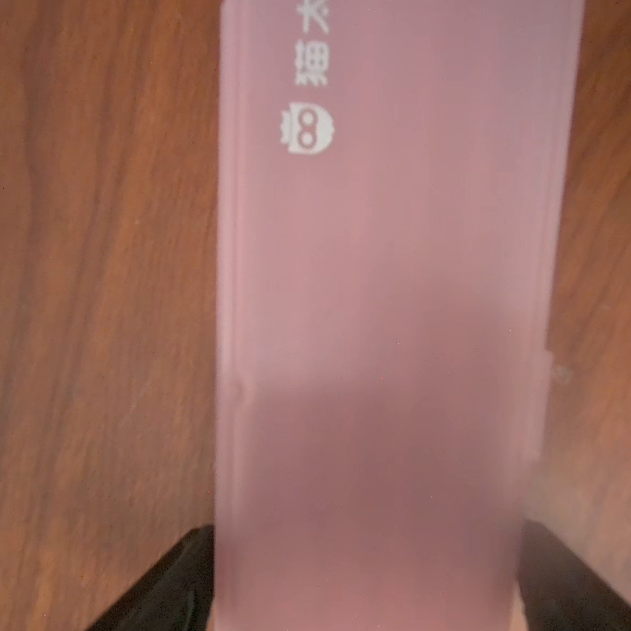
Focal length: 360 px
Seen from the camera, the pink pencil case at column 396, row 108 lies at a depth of 8.5 cm.
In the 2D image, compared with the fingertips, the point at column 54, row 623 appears lower.
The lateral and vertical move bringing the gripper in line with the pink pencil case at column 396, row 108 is 0.6 cm right and 9.4 cm up.
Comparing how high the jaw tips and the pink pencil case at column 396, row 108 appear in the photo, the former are lower.
